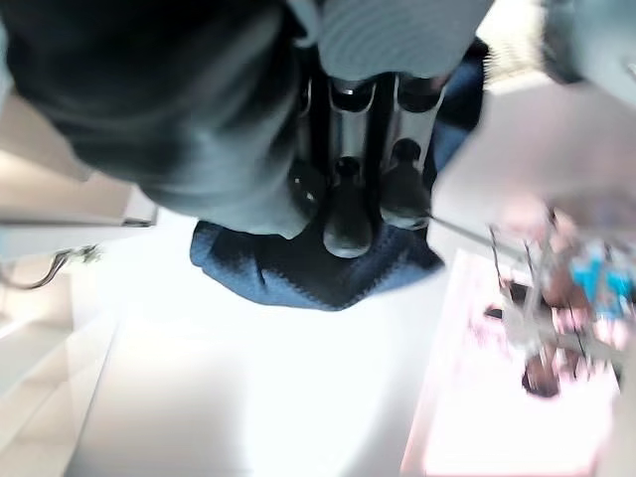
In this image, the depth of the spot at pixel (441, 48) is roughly 6 cm.
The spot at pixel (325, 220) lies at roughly 10 cm from the camera.
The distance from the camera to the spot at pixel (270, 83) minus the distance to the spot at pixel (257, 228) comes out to -3 cm.
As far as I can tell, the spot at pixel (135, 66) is 5 cm from the camera.
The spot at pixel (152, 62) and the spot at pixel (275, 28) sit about 2 cm from each other.
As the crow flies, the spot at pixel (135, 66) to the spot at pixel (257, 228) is 5 cm.
